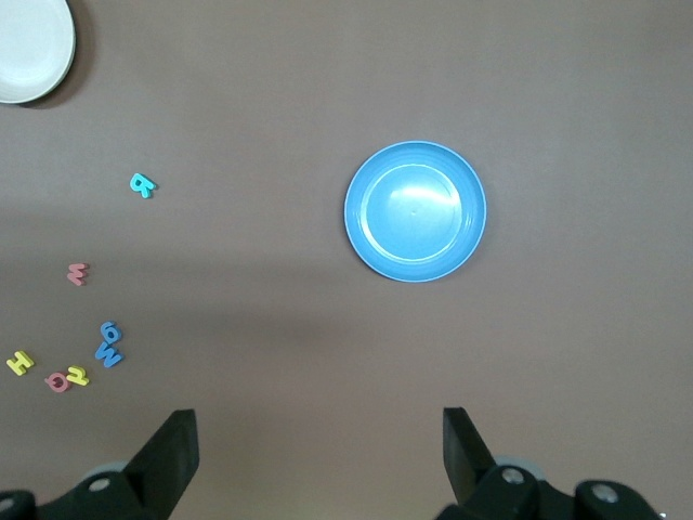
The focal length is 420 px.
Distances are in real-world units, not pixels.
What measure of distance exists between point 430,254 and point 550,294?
0.609 feet

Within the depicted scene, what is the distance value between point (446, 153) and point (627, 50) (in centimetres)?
28.1

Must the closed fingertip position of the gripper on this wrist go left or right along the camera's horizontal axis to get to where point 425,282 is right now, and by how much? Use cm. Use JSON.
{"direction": "right", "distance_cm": 12.3}

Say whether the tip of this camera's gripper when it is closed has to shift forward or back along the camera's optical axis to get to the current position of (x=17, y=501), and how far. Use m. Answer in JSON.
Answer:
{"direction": "back", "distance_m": 0.067}

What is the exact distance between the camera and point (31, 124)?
0.635 metres

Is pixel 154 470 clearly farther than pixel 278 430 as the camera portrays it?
No

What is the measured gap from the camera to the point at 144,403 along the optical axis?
672mm

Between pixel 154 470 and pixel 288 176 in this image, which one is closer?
pixel 154 470

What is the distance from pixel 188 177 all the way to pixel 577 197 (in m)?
0.567

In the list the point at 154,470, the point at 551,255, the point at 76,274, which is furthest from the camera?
the point at 76,274

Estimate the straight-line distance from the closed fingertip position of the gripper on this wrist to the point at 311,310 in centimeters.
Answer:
47.4

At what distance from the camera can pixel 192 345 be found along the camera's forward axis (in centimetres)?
65.5

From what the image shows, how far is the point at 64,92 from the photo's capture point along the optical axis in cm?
62.6

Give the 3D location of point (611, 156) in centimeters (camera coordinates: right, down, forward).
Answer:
(36.8, -14.7, 58.2)

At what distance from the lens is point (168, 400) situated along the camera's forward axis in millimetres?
668

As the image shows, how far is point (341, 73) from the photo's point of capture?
59.6cm

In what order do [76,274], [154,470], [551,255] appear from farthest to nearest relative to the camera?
[76,274], [551,255], [154,470]

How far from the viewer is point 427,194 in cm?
60.0

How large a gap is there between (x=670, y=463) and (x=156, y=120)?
924mm

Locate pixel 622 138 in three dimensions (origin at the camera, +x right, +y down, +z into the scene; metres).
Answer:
(0.381, -0.172, 0.578)

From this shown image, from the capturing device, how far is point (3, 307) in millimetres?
670

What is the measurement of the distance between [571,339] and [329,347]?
35.8cm

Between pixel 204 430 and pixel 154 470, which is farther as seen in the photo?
pixel 204 430

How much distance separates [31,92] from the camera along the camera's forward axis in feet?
2.014

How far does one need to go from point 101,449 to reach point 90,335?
19.3 centimetres

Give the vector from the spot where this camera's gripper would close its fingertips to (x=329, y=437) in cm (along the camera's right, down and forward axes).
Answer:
(-1.9, 21.6, 49.2)

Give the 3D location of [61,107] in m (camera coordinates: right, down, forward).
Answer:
(-0.436, -0.233, 0.629)
